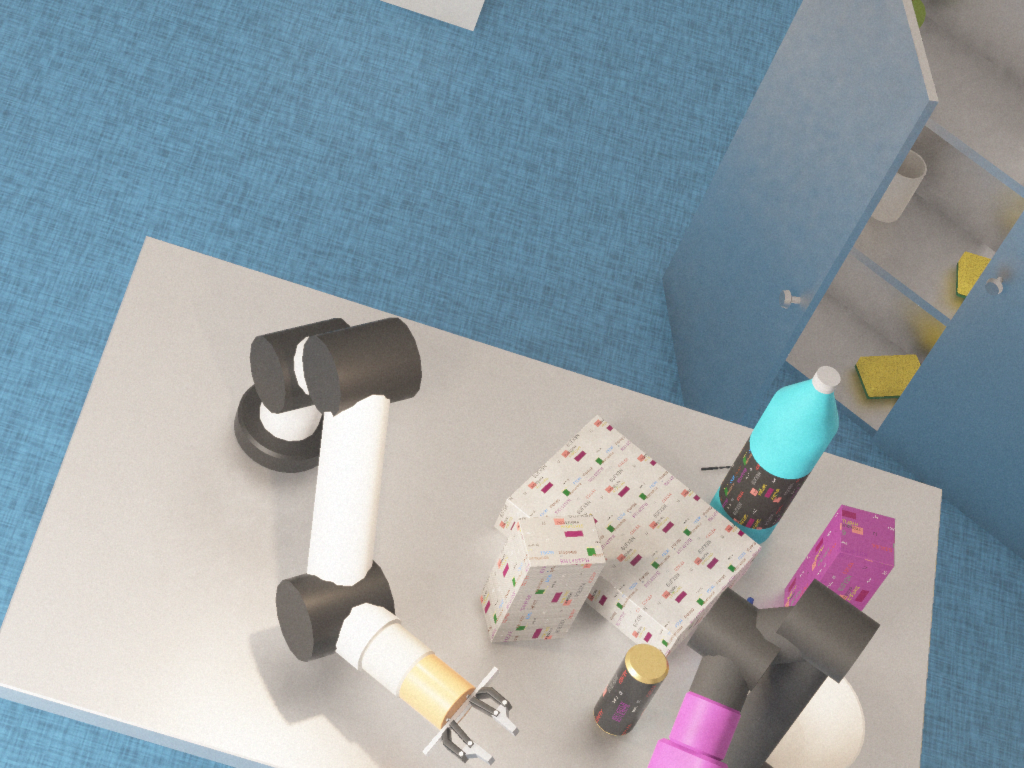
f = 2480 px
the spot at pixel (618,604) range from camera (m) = 3.02
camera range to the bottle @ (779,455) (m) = 3.03
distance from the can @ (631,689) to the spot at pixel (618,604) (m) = 0.17
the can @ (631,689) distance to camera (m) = 2.87
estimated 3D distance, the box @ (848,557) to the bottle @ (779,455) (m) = 0.16
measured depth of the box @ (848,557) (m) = 2.96
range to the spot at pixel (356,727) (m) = 2.87
